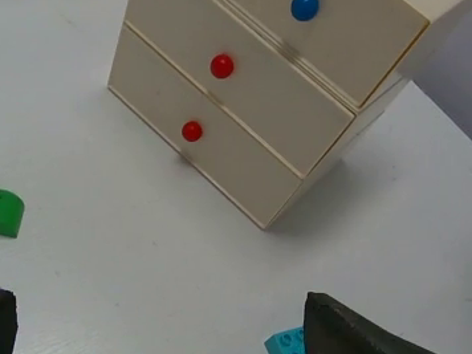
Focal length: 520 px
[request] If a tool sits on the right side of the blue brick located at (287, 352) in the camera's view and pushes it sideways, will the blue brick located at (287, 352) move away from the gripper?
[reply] no
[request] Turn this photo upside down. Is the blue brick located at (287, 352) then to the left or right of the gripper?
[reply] left
